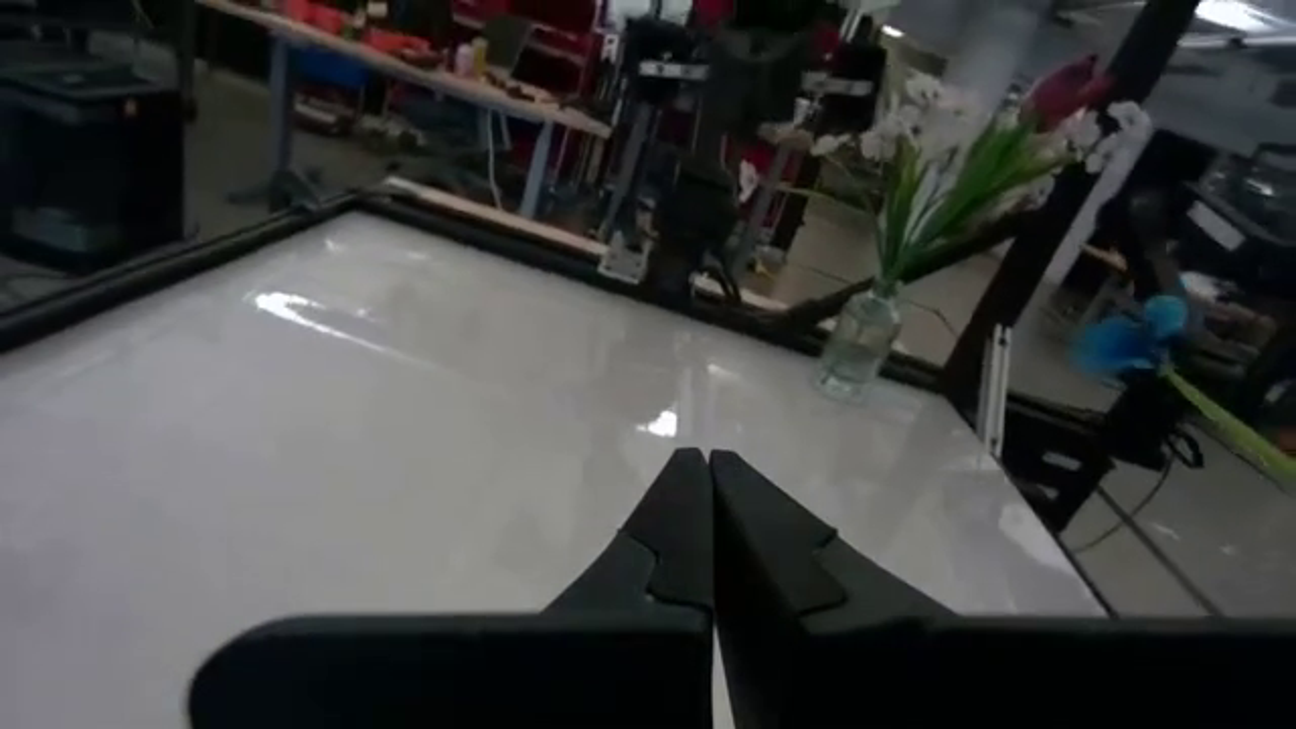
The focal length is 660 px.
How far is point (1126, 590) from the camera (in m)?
2.167
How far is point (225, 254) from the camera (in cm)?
54.4
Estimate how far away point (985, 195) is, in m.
0.581
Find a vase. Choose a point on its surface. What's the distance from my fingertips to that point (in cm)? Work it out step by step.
Where the fingertips would meet: pixel (713, 485), depth ≈ 11.0 cm
Vase: pixel (865, 331), depth ≈ 66.6 cm
Ahead = object depth - fingertip depth = 66.6 - 11.0 = 55.6 cm
Right of the fingertips ≈ 20.6 cm
Down from the fingertips ≈ -5.9 cm
Distance = √(ahead² + right² + down²) = √(55.6² + 20.6² + (-5.9)²) = 59.6 cm
